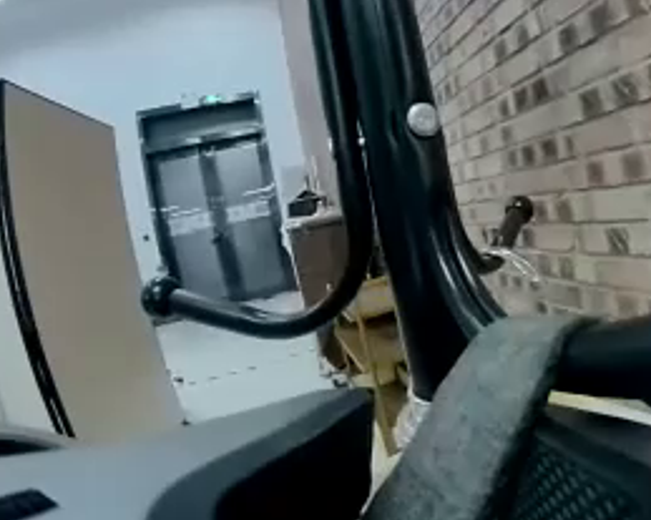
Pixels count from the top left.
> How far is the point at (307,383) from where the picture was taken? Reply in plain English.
The estimated depth of the point at (307,383) from the camera is 2735 mm.
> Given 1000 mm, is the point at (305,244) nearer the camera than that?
no
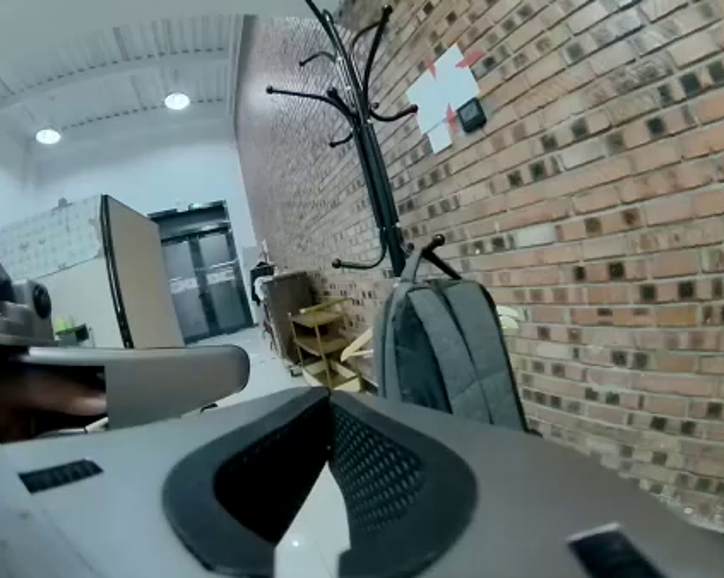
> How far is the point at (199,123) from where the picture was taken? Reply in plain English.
The estimated depth of the point at (199,123) from the camera is 4360 mm.
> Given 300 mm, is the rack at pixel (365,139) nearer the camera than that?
no
